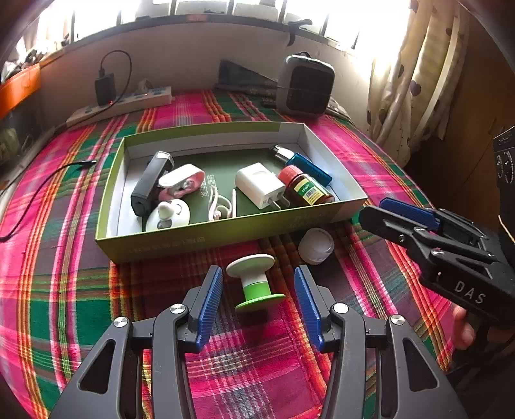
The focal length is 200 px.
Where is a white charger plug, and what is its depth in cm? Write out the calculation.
Location: (254, 180)
Edges: (243, 168), (276, 200)
Size in pixels = √((276 - 243)² + (200 - 168)²) = 46 px
Actual size ≈ 4.5 cm
Depth = focal length · actual size / size in pixels = 200 · 4.5 / 46 = 19.6 cm
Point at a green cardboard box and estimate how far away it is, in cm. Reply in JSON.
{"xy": [237, 144], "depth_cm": 24.9}
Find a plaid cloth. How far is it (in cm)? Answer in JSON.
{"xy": [258, 367], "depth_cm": 10.5}
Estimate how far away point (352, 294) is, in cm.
14.8
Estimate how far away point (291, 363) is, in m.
0.108
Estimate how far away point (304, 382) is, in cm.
9.9
